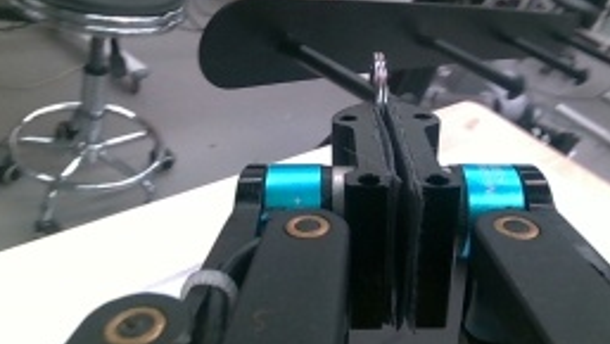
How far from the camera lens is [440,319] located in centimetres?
8.7

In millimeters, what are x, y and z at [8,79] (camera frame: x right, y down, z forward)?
(-846, -267, 1496)

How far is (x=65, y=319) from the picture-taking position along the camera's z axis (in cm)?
26.0

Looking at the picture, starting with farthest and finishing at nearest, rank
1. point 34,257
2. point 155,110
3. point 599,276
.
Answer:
point 155,110, point 34,257, point 599,276

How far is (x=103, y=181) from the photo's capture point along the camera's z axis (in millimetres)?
1254

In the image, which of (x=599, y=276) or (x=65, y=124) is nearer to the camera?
(x=599, y=276)

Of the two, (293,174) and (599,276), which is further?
(293,174)

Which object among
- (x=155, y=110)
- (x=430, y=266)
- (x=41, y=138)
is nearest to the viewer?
(x=430, y=266)

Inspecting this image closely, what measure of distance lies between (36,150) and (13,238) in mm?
307

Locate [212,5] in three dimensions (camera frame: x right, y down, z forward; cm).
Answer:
(-43.1, -78.0, 239.1)

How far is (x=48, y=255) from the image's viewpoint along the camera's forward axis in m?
0.294

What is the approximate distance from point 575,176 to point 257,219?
0.583 metres

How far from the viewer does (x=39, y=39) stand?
67.89 inches

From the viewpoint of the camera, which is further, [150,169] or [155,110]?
[155,110]

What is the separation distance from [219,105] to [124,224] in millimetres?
1424

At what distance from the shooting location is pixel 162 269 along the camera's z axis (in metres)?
0.309

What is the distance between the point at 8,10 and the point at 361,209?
80.80 inches

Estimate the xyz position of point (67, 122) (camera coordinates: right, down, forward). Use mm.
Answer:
(-575, -123, 1274)

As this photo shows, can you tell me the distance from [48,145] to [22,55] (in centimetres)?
51.8

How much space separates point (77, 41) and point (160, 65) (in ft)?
0.942

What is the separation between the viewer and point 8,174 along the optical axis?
117.4 centimetres

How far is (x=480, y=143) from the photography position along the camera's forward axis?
1.883 feet

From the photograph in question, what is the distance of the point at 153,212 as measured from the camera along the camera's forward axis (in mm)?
348
